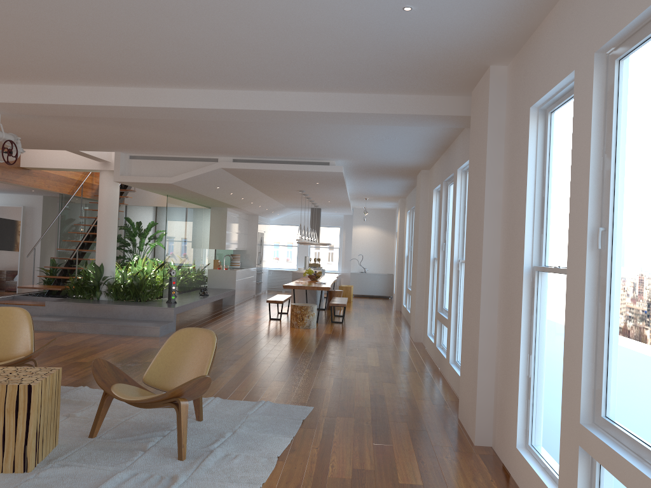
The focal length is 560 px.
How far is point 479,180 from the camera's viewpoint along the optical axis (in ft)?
14.4

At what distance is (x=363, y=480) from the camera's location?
342 centimetres

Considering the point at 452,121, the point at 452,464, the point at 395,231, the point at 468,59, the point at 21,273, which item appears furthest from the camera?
the point at 395,231

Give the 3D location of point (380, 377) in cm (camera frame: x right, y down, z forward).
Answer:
(61, 148, 622)

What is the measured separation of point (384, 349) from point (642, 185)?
6.12 metres

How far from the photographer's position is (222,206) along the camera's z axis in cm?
1271

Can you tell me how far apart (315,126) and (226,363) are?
115 inches

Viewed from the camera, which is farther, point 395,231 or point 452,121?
point 395,231

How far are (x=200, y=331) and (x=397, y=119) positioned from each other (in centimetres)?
260

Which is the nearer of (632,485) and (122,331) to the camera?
(632,485)

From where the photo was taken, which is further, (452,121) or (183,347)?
(452,121)

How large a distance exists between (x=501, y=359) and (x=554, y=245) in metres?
1.04

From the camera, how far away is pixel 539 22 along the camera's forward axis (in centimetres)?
336

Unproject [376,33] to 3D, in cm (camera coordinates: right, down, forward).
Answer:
(33, -136, 364)

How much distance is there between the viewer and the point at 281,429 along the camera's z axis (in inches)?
169

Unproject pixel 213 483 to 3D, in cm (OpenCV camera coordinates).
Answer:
(-64, 138, 324)

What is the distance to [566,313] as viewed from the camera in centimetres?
276

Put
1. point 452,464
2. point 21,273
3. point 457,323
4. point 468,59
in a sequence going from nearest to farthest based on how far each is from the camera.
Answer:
point 452,464
point 468,59
point 457,323
point 21,273

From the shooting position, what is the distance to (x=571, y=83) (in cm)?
298

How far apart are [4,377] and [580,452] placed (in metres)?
3.25

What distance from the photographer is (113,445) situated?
3.77 metres

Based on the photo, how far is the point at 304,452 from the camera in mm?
3846

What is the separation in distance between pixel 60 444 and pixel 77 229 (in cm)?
904
